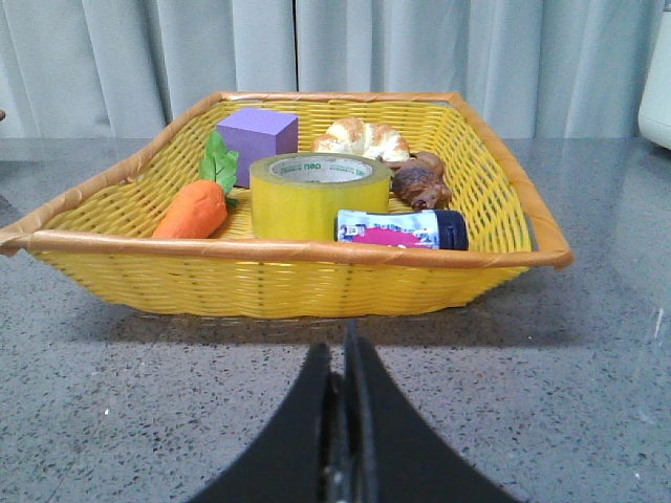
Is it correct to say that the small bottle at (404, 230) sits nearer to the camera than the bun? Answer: Yes.
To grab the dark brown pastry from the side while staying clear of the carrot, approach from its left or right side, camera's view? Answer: Right.
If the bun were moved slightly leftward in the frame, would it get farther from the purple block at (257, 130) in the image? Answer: No.
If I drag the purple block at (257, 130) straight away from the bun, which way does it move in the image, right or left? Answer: Left.
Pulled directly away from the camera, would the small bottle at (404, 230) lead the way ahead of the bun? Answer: No.
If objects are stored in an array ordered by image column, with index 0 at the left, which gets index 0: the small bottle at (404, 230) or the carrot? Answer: The carrot.
